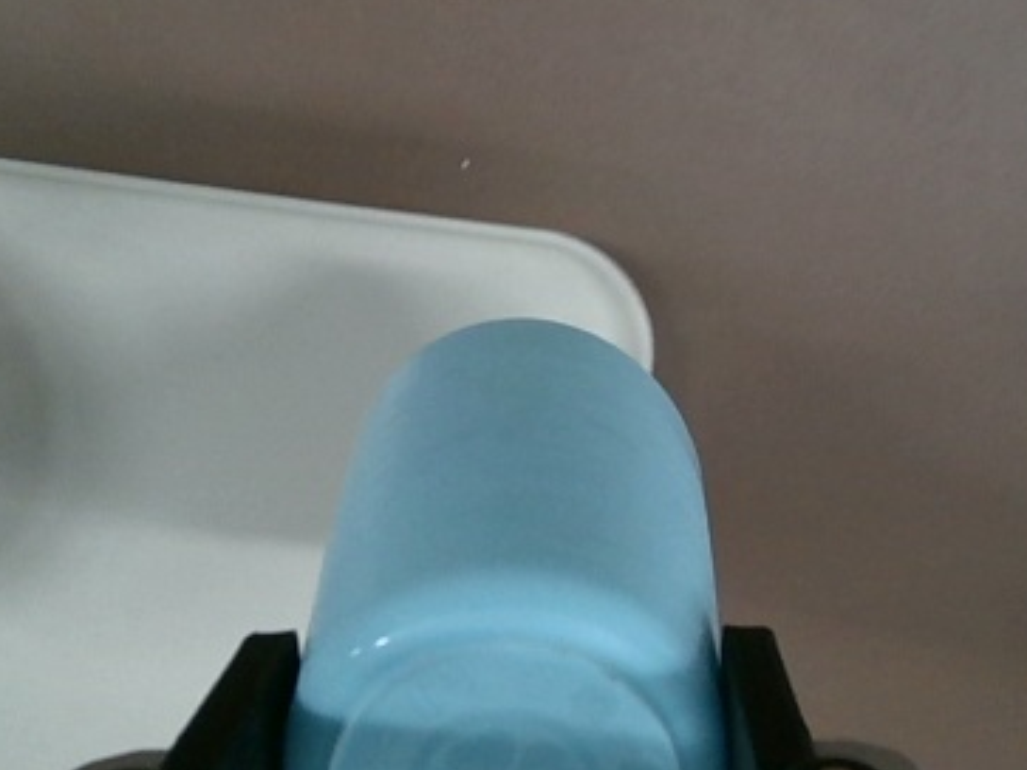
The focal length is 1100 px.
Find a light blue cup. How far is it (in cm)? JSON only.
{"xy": [505, 734], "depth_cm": 13.0}
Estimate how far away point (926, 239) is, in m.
0.306
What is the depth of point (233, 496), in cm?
30.7
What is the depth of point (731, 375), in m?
0.310
